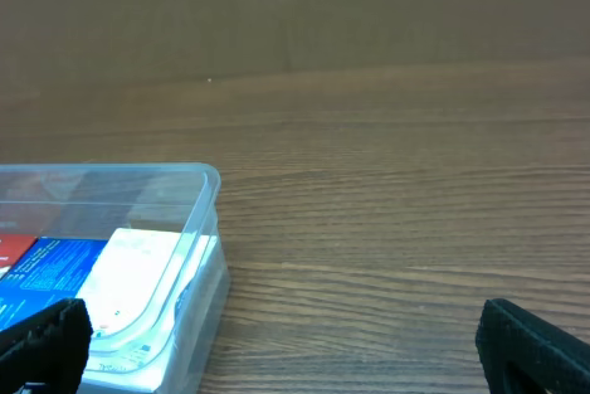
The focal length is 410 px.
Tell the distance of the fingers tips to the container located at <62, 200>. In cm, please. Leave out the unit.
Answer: 27.2
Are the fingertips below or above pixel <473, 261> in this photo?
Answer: below
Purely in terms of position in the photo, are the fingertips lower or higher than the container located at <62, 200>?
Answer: lower
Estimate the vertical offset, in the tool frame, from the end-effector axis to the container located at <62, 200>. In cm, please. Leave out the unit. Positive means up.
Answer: -7.8
